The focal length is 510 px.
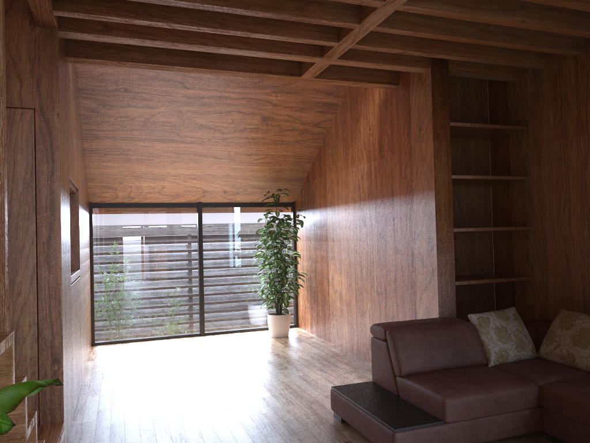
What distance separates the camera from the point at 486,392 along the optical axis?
266cm

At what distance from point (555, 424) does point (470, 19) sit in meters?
2.21

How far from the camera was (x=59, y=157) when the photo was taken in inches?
108

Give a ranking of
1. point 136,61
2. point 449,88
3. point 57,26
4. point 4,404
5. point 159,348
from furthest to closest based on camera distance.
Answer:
point 159,348, point 449,88, point 136,61, point 57,26, point 4,404

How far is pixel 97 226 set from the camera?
562cm

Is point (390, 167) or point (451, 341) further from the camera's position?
point (390, 167)

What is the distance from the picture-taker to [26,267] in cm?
269

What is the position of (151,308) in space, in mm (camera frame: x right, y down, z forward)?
(-1725, 957, 5794)

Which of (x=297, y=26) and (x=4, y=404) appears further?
(x=297, y=26)

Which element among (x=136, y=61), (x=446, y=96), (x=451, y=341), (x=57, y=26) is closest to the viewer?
(x=57, y=26)

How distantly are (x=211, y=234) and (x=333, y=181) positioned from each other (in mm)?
1703

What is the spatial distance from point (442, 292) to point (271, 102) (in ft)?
7.98

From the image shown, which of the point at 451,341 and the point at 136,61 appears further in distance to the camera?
the point at 136,61

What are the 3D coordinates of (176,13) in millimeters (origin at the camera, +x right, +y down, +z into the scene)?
(-685, -1138, 2761)

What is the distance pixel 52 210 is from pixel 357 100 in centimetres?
289

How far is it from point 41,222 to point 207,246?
131 inches

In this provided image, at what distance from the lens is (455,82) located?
13.7 ft

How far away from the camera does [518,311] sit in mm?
3993

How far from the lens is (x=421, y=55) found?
131 inches

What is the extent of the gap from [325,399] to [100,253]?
10.8 ft

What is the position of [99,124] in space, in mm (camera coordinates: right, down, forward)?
(-1859, -906, 4655)

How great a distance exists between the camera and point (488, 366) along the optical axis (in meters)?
3.14

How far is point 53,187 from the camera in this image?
2.74m
